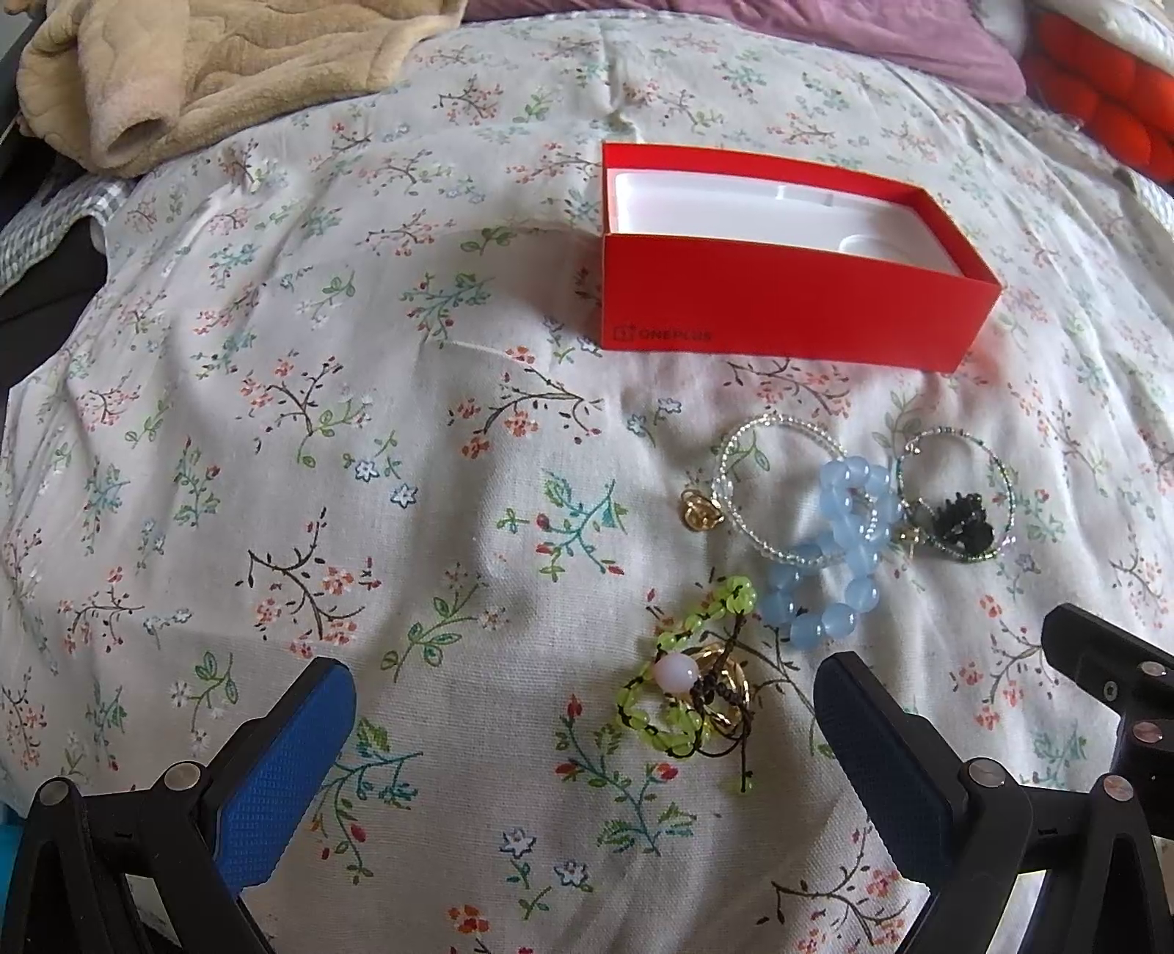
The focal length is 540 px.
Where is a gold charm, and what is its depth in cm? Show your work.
Pixel: (698, 511)
Opposite edges: (681, 495), (713, 528)
Size in pixels = sqrt((713 - 681)^2 + (528 - 495)^2) = 46 px
Real size ≈ 1.6 cm
Depth = focal length * real size / size in pixels = 540 * 1.6 / 46 = 18.8 cm
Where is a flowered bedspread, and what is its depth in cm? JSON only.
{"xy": [336, 415], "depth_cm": 20.3}
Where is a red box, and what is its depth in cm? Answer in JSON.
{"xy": [679, 289], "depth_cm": 19.5}
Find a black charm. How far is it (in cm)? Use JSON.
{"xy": [960, 521], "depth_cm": 17.6}
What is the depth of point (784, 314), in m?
0.20
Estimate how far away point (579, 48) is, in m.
0.35
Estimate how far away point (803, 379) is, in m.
0.21
